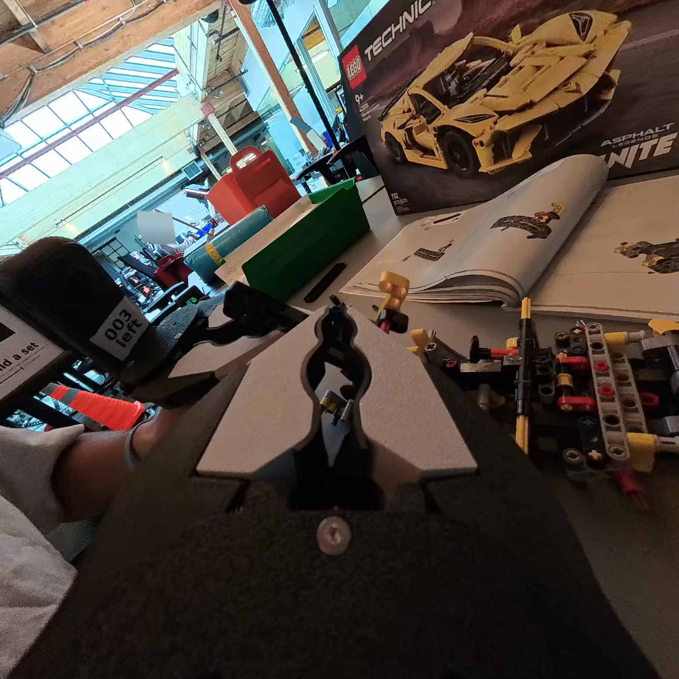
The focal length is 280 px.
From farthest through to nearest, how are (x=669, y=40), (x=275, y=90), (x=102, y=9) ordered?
(x=275, y=90)
(x=102, y=9)
(x=669, y=40)

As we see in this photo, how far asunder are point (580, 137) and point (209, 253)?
1053 mm

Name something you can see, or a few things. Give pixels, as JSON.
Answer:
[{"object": "blue pin", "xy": [335, 311]}]

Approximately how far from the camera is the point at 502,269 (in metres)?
0.237

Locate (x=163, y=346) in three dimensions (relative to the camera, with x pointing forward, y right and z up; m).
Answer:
(0.199, -0.123, -0.005)

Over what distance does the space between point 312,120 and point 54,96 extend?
11.435 feet

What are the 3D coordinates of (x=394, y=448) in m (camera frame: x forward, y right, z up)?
(0.068, 0.013, -0.026)

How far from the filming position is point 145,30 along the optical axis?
3630 millimetres

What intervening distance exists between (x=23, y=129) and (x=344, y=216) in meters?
6.823

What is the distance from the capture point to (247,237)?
41.62 inches

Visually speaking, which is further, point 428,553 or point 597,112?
point 597,112

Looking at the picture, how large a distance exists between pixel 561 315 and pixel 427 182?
348 mm

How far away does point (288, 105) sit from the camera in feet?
14.854

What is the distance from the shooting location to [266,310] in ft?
0.486

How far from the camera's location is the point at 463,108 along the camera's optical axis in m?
0.361

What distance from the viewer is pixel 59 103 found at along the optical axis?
4451mm

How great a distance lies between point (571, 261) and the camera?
24.7 centimetres

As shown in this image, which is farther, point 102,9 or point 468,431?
point 102,9
